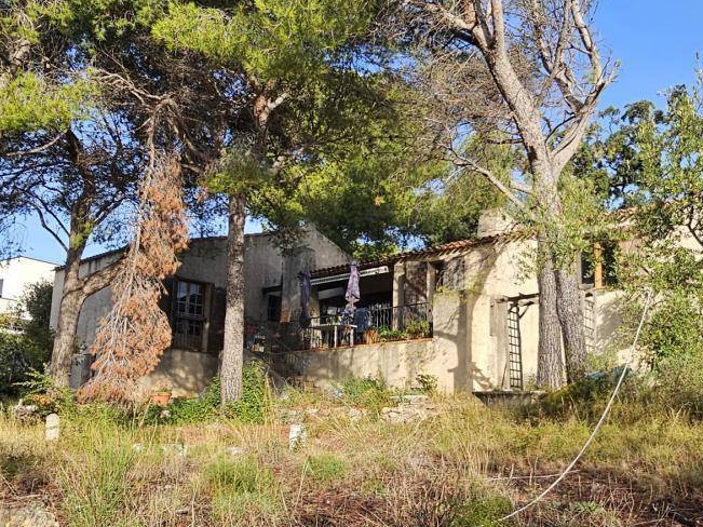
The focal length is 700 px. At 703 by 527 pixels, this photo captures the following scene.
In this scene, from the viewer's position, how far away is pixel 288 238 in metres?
17.8

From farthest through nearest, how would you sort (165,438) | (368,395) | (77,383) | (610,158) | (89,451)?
(610,158)
(77,383)
(368,395)
(165,438)
(89,451)

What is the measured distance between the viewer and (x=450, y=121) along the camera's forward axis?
578 inches

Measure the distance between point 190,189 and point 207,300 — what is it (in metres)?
4.90

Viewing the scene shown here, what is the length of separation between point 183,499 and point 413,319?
41.3 ft

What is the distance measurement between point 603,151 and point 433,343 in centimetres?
906

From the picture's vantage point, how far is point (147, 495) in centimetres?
612

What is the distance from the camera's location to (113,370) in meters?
11.6

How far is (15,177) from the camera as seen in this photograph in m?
16.4

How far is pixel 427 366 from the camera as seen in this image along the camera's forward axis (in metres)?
16.7

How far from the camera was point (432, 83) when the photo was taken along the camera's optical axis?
14.4 meters

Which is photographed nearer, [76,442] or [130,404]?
[76,442]

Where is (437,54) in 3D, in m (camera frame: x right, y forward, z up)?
(1.69, 13.89, 4.03)

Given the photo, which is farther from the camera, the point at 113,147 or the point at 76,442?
the point at 113,147

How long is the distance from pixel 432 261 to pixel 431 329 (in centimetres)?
198

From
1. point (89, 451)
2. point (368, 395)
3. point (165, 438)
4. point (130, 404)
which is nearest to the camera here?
point (89, 451)

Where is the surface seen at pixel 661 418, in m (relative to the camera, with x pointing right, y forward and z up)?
(3.49, 7.59, -1.74)

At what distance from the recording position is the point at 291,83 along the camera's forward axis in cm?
1383

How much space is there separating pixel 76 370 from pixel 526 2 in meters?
14.4

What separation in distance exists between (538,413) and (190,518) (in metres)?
5.51

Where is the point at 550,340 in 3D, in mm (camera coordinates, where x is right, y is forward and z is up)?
(3509, 12130, -1364)

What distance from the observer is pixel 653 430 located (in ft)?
23.1

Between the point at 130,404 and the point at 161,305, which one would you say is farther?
the point at 161,305
